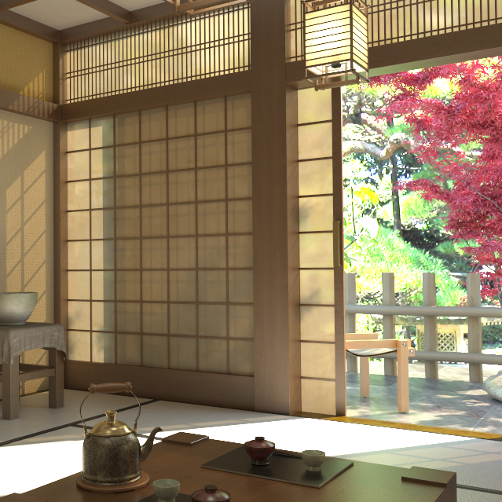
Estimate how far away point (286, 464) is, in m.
2.244
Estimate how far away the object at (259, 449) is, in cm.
225.2
